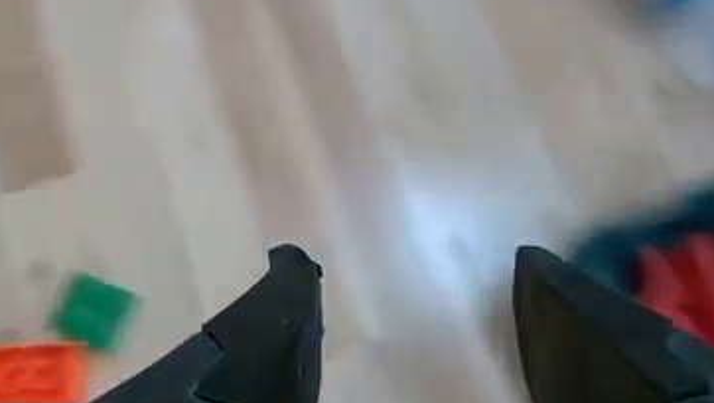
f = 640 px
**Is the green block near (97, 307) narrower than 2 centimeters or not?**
No.

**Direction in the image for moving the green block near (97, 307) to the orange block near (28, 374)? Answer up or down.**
down

